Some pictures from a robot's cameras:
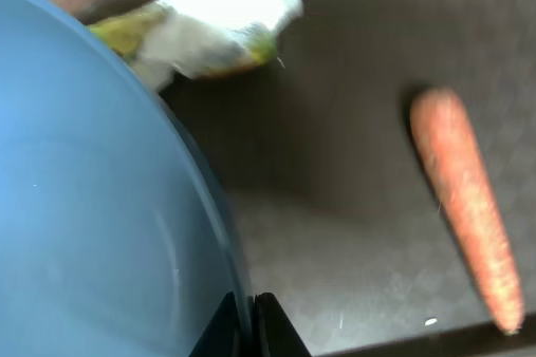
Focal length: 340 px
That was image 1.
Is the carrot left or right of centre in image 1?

right

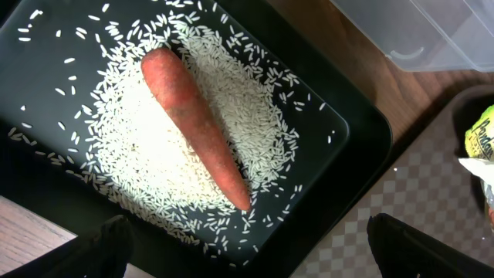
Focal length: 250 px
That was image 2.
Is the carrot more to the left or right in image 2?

left

